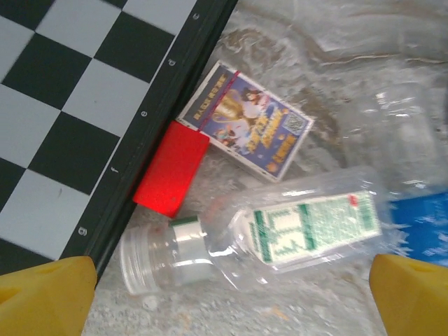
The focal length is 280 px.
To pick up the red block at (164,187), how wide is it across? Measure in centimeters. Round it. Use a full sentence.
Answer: The span of the red block at (164,187) from edge to edge is 3 cm.
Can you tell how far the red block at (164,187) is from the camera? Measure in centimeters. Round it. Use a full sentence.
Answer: From the lens, the red block at (164,187) is about 18 cm away.
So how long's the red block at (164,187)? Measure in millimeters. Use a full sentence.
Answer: The estimate for the length of the red block at (164,187) is 59 mm.
